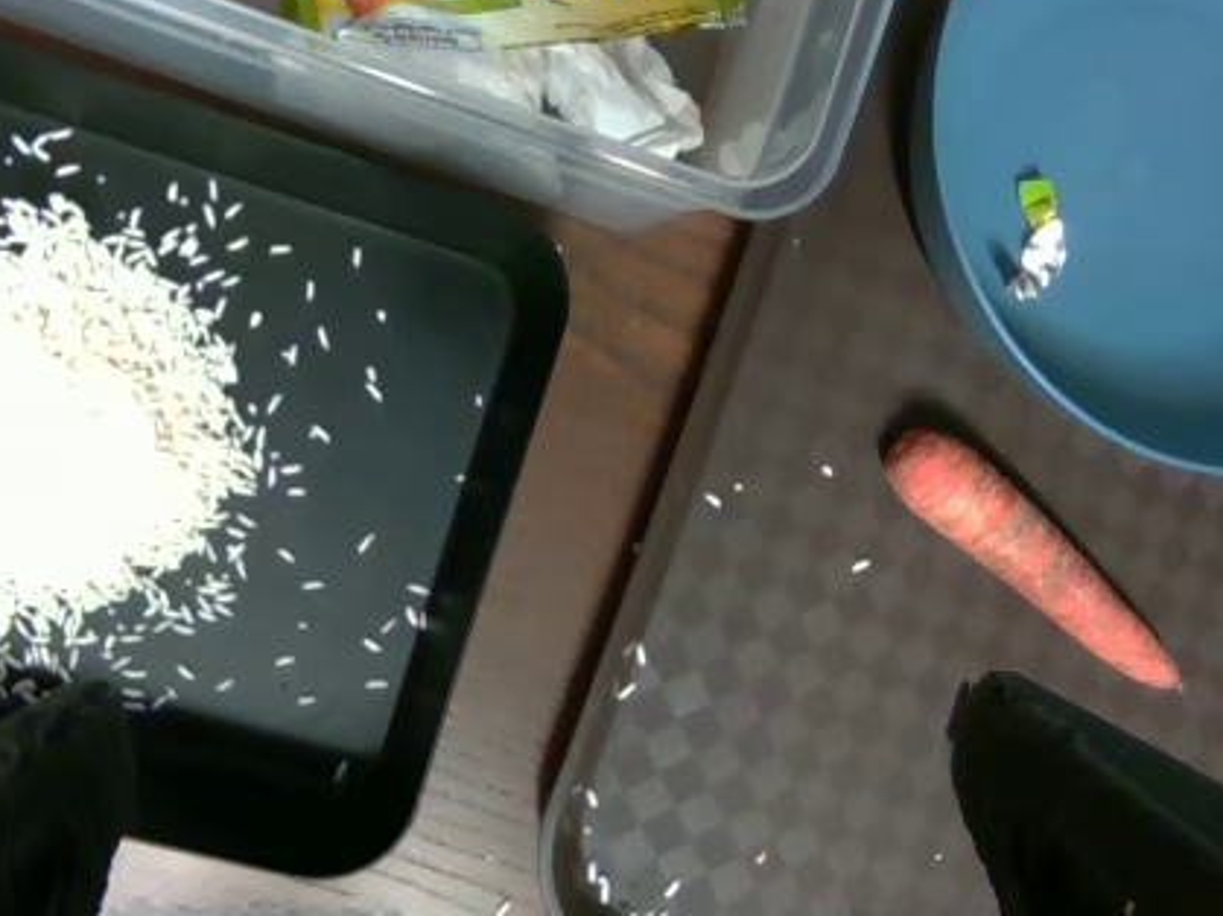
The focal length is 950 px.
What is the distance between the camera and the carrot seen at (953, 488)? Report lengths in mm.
289 mm, roughly.
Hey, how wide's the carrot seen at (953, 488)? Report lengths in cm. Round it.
My estimate is 2 cm.
